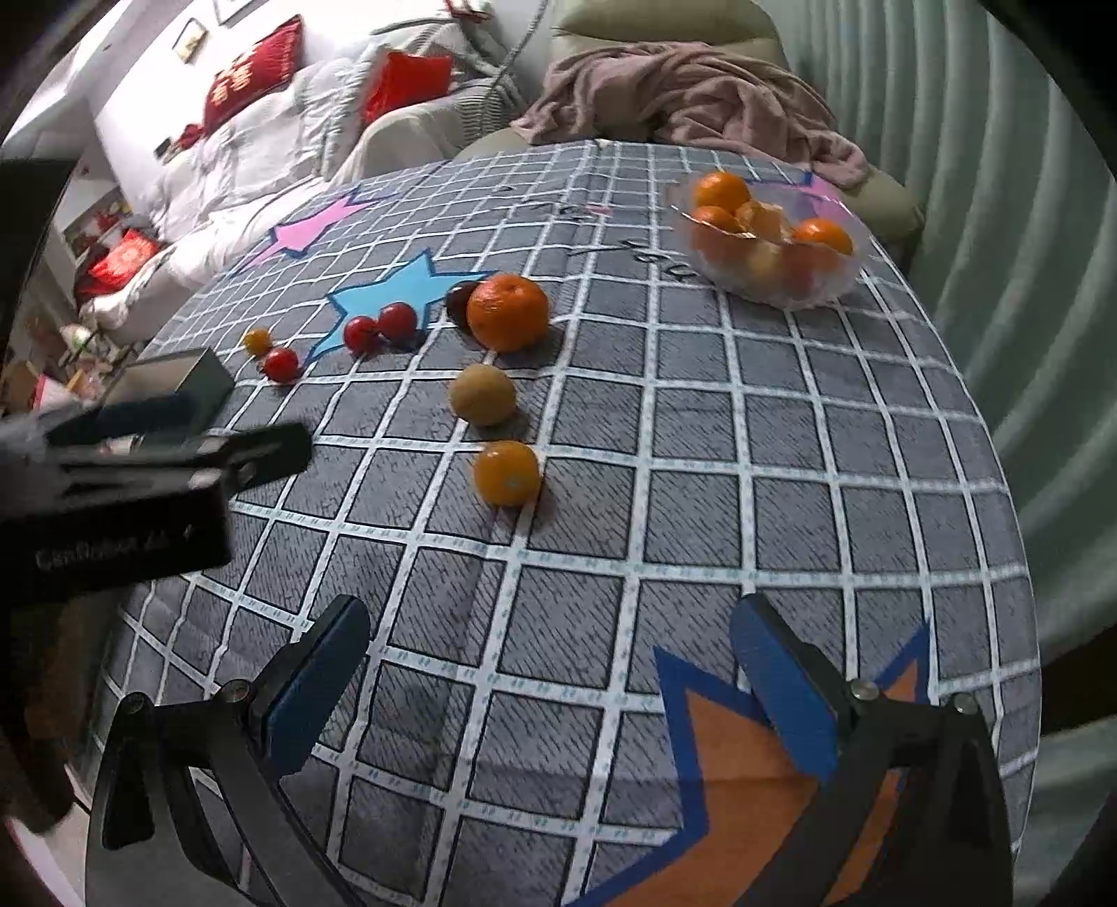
Using the small orange fruit @ 506,467 as the anchor, say whether the grey checked cloth @ 723,445 is right or left of it in the image. Answer: right
width of the small orange fruit @ 506,467 less than 1 cm? Answer: no
